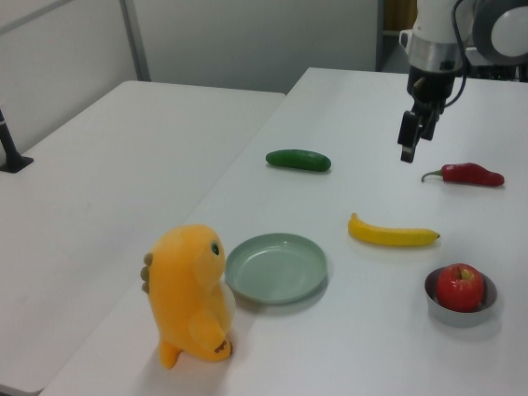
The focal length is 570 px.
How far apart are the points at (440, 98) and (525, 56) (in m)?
0.174
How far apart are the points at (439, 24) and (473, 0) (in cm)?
5.6
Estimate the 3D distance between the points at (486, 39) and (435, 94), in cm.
16.3
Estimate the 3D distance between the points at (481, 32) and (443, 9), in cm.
8.7
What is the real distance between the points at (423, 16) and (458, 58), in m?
0.088
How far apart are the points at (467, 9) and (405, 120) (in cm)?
19.1
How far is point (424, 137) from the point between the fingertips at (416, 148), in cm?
4.4
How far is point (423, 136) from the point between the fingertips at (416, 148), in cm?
4.4
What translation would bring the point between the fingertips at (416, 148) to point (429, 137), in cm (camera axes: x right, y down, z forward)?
3.0, -2.4, 2.2
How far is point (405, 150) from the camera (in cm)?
99.5
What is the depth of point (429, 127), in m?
1.057
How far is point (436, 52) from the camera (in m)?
0.883
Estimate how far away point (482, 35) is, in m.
0.781
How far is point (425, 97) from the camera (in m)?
0.940
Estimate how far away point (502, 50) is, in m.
0.777
